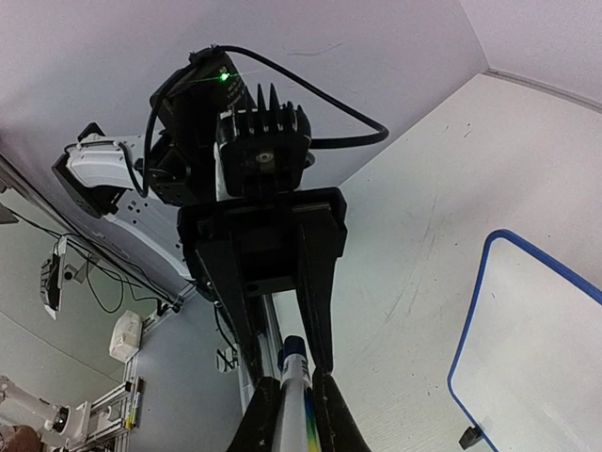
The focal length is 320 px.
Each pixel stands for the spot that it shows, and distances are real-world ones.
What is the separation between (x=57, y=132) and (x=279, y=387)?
73.5 cm

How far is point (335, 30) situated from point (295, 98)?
6.60 inches

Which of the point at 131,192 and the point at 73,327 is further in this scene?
the point at 73,327

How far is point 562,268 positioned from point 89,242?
2.857 feet

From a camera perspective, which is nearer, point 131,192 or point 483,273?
point 483,273

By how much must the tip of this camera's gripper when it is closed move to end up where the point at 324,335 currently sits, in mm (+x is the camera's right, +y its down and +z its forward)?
(14, 4, 64)

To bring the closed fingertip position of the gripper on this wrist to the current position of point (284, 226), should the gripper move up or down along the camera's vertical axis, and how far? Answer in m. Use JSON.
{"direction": "up", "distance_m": 0.051}

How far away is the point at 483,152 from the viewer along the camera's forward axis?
50.7 cm

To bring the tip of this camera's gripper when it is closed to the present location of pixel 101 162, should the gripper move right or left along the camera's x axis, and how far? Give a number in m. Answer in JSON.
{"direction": "left", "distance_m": 0.228}

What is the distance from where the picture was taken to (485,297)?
0.227m

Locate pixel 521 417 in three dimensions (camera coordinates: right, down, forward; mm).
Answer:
(192, 160, 193)

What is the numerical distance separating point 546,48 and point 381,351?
63.9 cm

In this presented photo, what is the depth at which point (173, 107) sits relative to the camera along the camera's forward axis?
0.662 feet

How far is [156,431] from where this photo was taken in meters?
0.588

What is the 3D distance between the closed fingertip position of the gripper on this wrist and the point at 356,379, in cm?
36.5

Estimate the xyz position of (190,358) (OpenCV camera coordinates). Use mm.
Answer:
(-237, 301, 677)

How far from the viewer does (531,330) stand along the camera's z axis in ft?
0.591

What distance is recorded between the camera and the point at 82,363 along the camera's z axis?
1.440 meters

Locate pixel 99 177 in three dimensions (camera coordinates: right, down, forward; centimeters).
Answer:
(-23.5, -6.0, 34.1)

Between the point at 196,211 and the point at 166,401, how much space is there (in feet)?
2.130

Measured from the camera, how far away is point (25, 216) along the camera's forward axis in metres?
0.687

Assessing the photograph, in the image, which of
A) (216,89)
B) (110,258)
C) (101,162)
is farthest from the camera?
(110,258)

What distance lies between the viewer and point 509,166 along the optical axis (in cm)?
45.1

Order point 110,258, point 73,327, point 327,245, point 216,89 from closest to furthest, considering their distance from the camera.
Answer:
point 327,245 < point 216,89 < point 110,258 < point 73,327

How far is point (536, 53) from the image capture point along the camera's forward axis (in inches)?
18.41

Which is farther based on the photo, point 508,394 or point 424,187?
point 424,187

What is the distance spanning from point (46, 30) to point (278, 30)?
48.4cm
